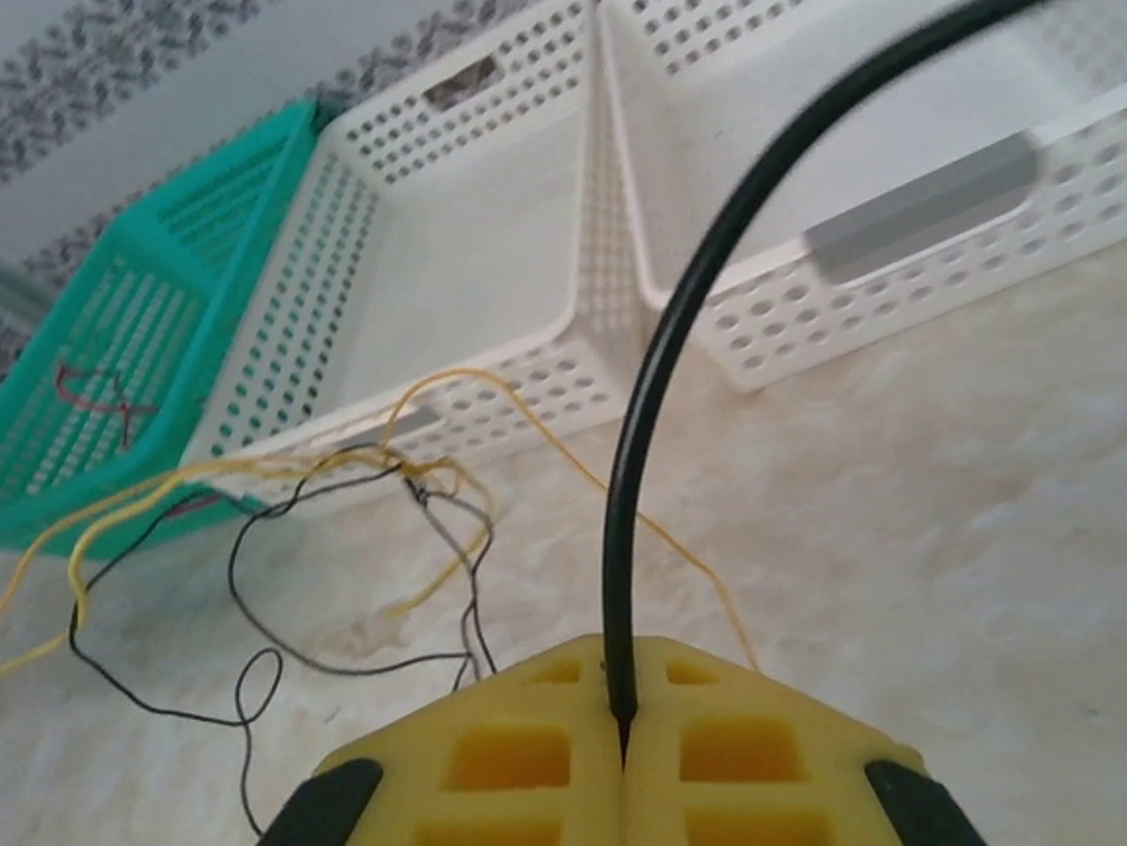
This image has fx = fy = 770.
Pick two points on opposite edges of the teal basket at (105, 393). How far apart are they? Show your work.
Real size ≈ 37.3 cm
Edges: (7, 547), (304, 102)
Size in pixels = √((304 - 7)² + (547 - 102)²) = 535 px
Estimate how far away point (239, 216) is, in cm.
67.6
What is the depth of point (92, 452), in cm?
59.2
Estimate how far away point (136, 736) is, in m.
0.432
